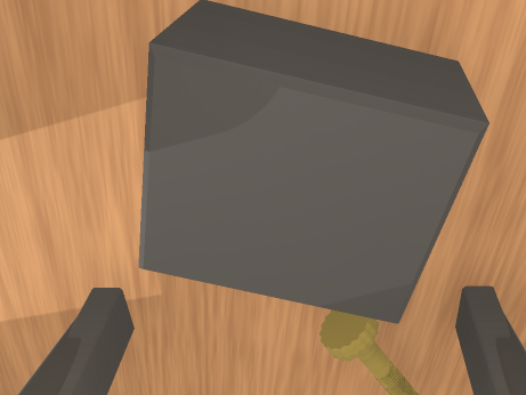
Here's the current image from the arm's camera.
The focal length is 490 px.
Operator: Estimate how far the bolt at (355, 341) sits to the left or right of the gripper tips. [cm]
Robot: Right by 1.5 cm
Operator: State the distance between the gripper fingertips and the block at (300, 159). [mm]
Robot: 65 mm
